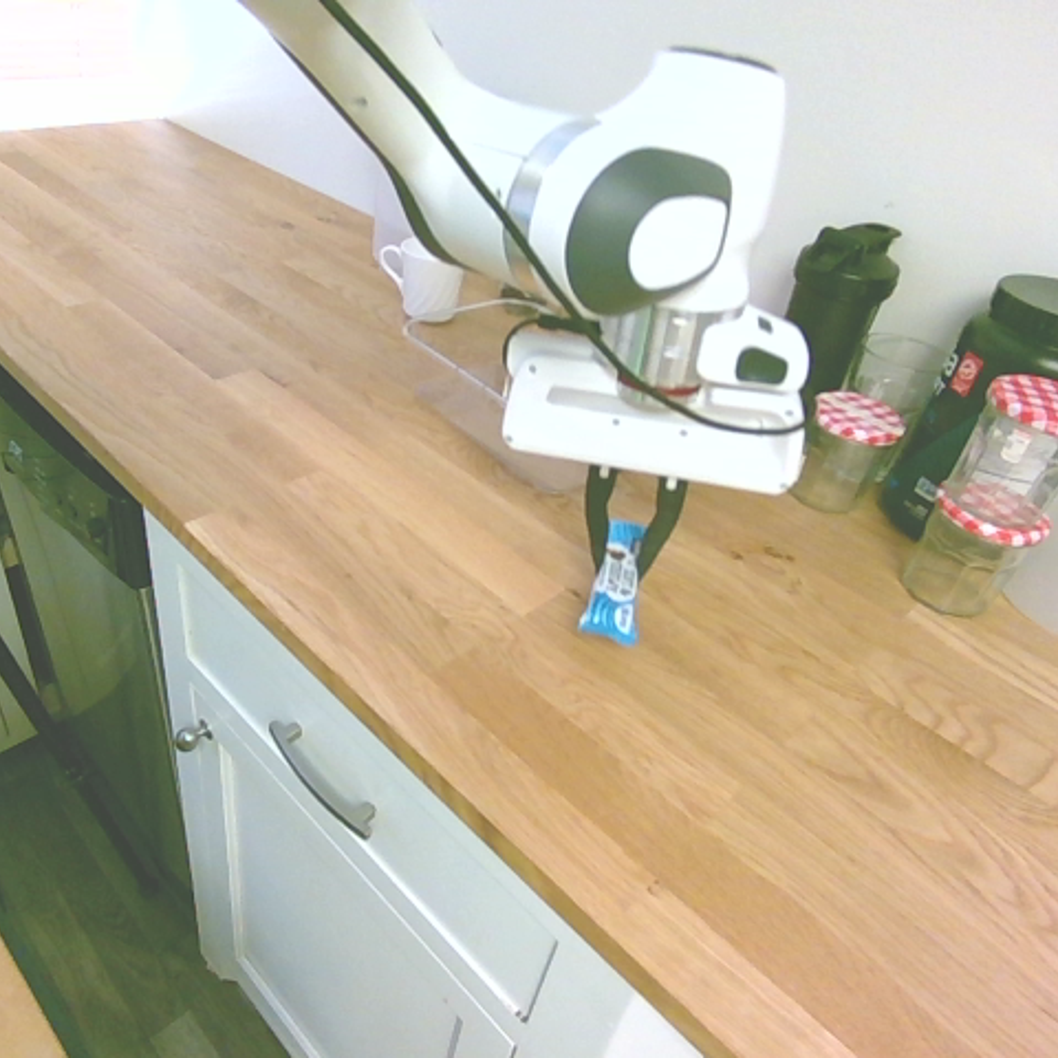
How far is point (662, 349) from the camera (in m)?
0.517
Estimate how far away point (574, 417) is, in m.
0.584
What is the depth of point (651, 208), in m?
0.413
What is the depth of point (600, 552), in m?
0.641
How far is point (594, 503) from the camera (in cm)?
62.1
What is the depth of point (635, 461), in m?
0.587
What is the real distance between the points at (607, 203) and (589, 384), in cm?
17.1
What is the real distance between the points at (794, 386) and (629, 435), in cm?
10.8
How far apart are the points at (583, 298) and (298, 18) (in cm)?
19.0
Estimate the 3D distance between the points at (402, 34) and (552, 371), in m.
0.225
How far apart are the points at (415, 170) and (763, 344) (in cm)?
22.9
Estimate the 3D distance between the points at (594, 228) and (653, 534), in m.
0.267
